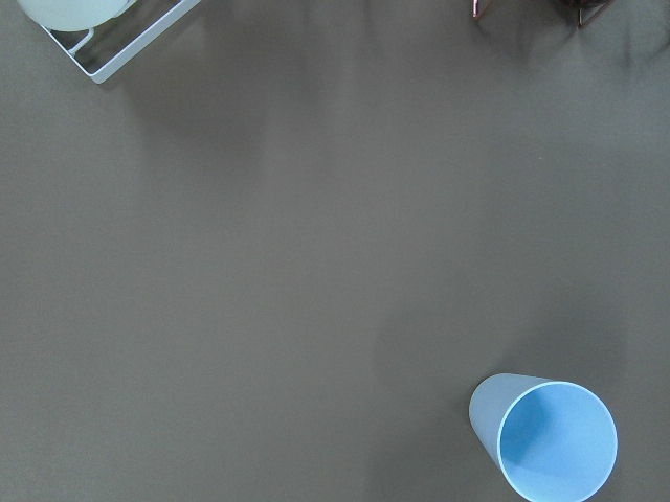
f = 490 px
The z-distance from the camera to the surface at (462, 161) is 390 millimetres.
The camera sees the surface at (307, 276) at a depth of 376 millimetres.
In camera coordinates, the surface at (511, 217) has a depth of 391 millimetres.
